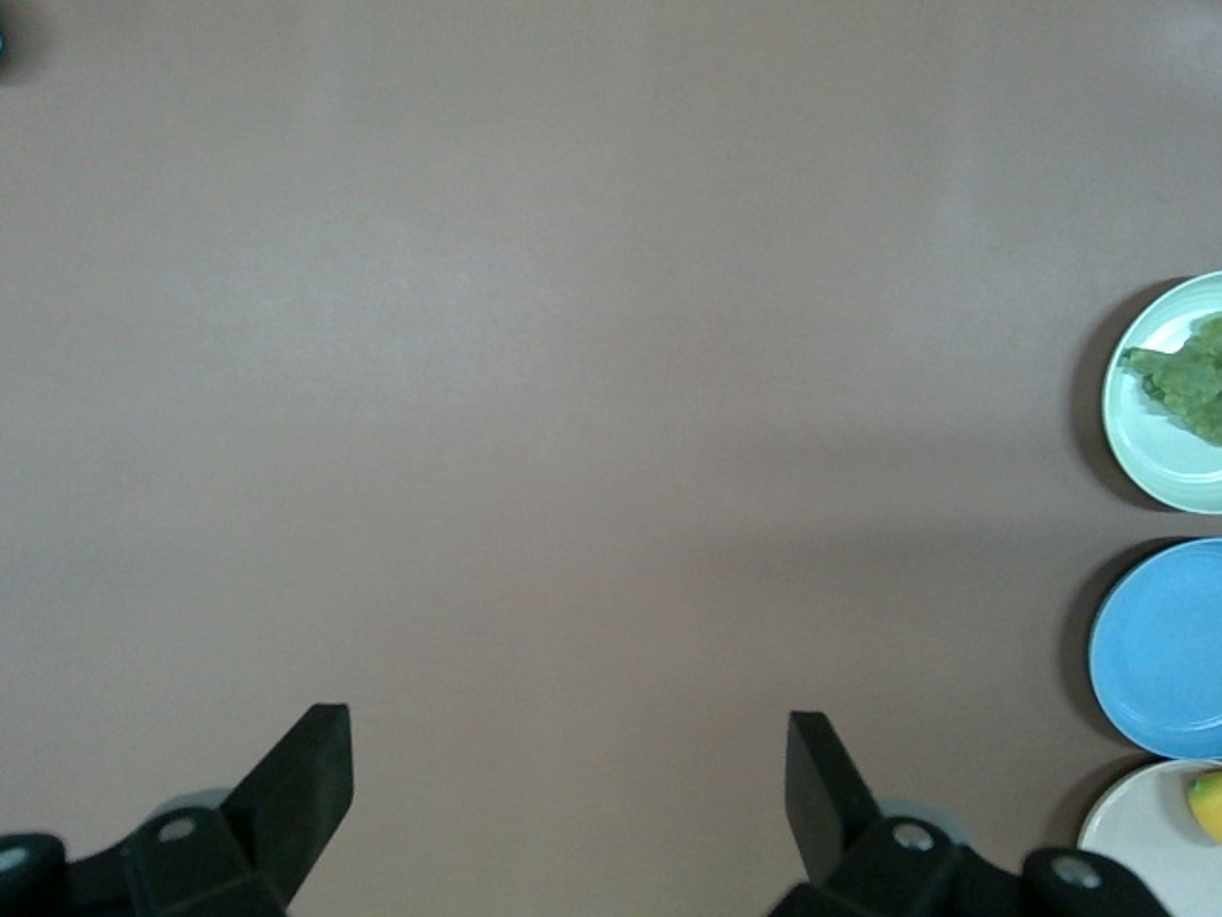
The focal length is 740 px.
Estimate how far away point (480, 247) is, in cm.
61.1
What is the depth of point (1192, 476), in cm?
61.1
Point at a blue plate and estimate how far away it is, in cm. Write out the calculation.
Pixel: (1156, 639)
Endpoints: (1155, 556), (1155, 751)
Span in the image = 751 - 556 = 195 px
True span ≈ 17.2 cm
Distance from the camera = focal length · true span / span in the image = 740 · 17.2 / 195 = 65.3 cm
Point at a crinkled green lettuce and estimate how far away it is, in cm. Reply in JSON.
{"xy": [1180, 381], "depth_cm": 59.9}
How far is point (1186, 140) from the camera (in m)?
0.592
